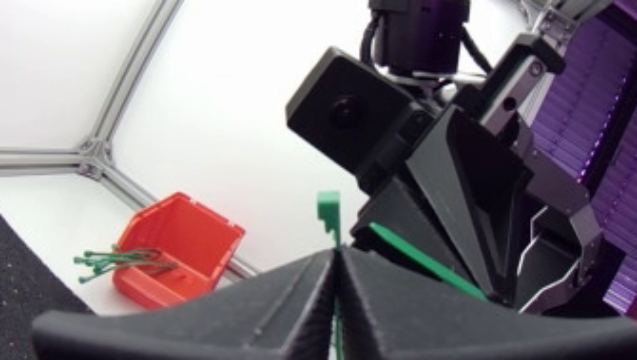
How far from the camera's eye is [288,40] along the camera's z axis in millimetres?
824

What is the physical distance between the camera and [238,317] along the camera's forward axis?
5.7 centimetres

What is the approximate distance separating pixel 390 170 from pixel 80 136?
0.881m

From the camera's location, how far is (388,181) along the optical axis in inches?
7.35

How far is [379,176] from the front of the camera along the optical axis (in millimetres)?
197

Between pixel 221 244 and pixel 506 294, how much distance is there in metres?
0.673

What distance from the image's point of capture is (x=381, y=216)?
0.169 metres

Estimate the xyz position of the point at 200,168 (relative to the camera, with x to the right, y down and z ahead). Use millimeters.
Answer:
(-245, -21, 872)

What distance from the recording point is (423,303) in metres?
0.063

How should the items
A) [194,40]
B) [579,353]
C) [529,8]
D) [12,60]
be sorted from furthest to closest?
[194,40]
[529,8]
[12,60]
[579,353]

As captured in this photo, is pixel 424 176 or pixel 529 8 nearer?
pixel 424 176

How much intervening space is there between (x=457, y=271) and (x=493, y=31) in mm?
761

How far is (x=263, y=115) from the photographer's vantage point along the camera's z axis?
842 millimetres

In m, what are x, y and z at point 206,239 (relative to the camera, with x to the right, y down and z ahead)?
(-0.199, 0.106, 0.744)

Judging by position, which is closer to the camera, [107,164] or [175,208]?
[175,208]

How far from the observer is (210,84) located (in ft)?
2.814

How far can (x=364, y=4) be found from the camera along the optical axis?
79.3cm

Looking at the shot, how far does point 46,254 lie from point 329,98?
1.831 ft

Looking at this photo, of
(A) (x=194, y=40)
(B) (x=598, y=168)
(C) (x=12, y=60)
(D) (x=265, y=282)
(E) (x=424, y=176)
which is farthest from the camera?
(B) (x=598, y=168)

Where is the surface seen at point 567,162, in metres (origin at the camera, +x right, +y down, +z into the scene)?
(1.529, -0.078, 2.340)

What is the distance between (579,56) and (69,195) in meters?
2.735

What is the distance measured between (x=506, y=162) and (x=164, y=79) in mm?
847

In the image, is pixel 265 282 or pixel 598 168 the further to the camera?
pixel 598 168
